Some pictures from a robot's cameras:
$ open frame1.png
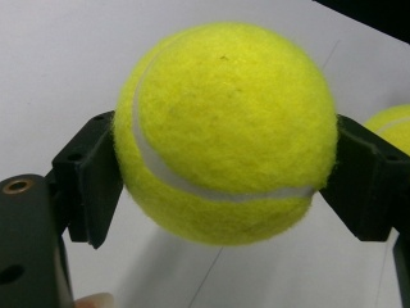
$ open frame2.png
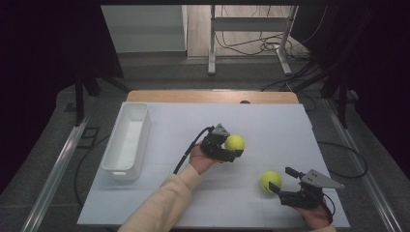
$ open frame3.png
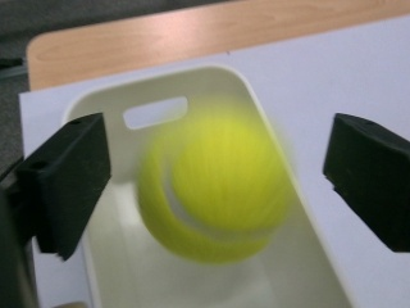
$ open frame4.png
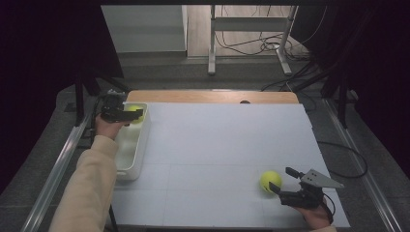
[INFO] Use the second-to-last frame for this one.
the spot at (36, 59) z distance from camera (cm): 29.0
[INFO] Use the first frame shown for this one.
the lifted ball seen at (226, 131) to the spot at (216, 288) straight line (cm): 11.4
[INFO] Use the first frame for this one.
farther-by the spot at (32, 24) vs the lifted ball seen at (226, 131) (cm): 16.4
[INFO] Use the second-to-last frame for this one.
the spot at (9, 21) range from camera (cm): 118.3
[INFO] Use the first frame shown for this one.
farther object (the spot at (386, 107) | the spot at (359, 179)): spot at (386, 107)
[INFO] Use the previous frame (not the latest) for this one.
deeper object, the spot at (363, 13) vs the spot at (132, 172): spot at (363, 13)
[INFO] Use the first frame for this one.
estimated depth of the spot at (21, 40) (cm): 21.9
